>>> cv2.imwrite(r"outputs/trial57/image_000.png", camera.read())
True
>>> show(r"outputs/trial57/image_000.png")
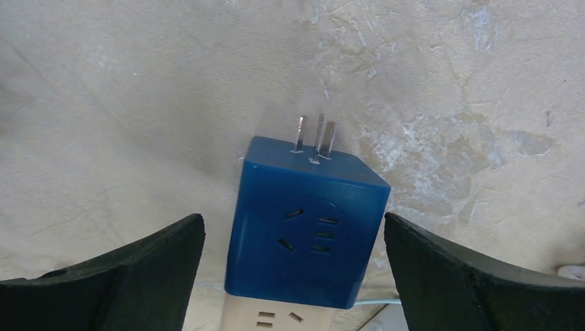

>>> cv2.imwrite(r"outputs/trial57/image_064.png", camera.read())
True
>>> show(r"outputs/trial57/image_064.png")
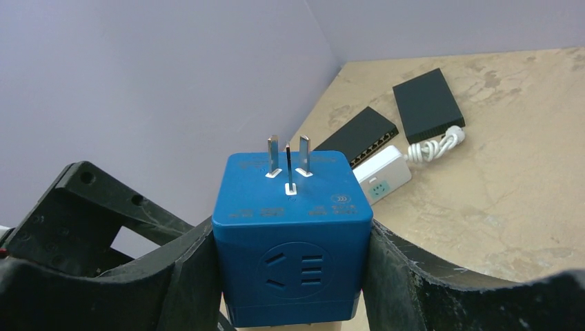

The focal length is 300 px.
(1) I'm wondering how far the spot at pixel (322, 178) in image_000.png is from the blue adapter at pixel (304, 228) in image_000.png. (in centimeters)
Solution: roughly 2 centimetres
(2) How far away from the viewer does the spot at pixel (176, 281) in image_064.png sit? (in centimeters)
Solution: Somewhere near 8 centimetres.
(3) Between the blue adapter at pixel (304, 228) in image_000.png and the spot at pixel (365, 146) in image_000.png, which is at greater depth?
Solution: The farther one is the spot at pixel (365, 146) in image_000.png.
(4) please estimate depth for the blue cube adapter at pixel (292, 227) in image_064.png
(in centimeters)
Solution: That's 11 centimetres.
